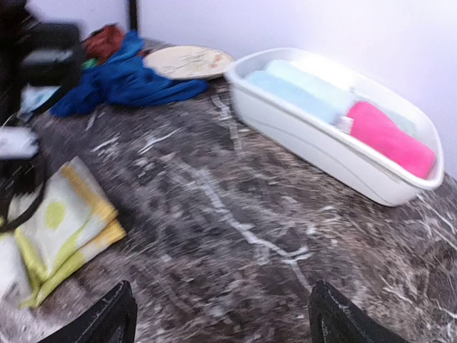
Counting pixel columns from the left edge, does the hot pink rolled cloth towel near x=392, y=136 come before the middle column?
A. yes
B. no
B
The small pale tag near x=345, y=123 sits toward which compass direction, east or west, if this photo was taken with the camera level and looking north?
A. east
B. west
A
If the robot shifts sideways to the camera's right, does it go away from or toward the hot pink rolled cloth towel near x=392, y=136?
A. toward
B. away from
A
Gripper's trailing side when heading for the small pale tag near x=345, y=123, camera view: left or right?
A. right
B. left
B
